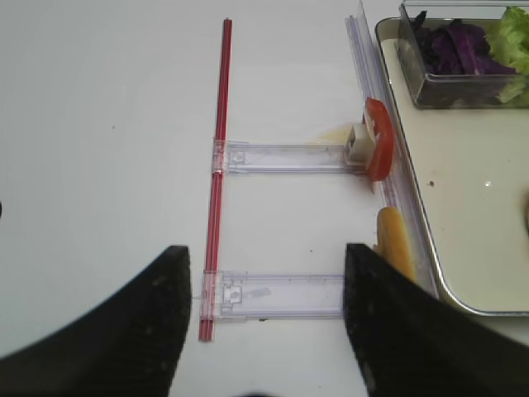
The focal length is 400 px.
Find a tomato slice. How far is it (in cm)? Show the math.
Position in the image: (378, 167)
Opposite edges: (379, 101), (380, 180)
Size in the image = √((380 - 379)² + (180 - 101)²) = 79 px
Actual size ≈ 7.6 cm
Distance = focal length · actual size / size in the image = 400 · 7.6 / 79 = 38.5 cm
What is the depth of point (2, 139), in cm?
42.0
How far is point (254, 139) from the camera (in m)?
0.425
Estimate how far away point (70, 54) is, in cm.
49.5
